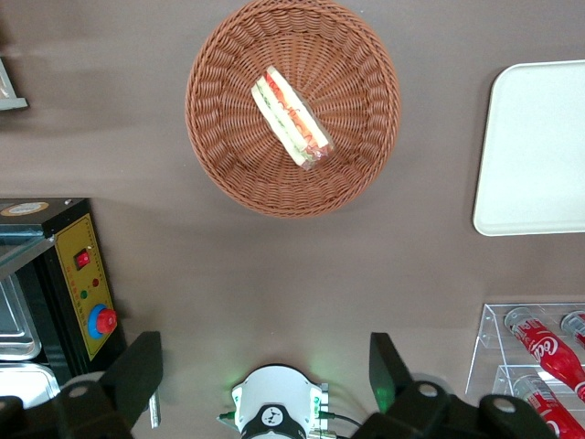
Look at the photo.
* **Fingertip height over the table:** 17 inches
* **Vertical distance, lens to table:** 22 inches
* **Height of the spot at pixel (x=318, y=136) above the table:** 5 inches
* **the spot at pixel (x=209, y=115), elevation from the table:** 1 inch
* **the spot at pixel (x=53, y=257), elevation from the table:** 5 inches
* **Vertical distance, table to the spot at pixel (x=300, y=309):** 0 inches
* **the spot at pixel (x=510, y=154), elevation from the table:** 0 inches
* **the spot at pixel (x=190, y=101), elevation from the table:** 2 inches
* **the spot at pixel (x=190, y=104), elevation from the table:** 2 inches
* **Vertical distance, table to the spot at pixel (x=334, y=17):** 2 inches
